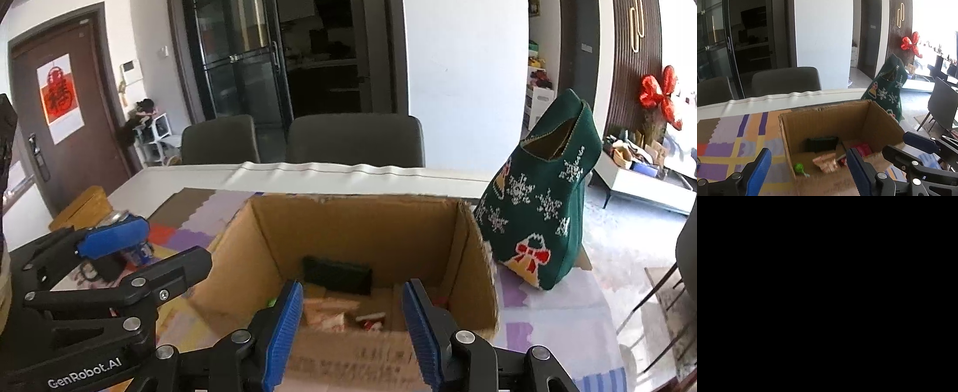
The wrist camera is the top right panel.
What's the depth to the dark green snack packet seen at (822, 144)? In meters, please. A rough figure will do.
~0.33 m

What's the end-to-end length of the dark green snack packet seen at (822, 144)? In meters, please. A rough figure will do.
~0.09 m

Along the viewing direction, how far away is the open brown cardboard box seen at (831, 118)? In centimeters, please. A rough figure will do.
~30 cm

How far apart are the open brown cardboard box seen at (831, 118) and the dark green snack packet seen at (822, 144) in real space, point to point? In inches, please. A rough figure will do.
~3 in

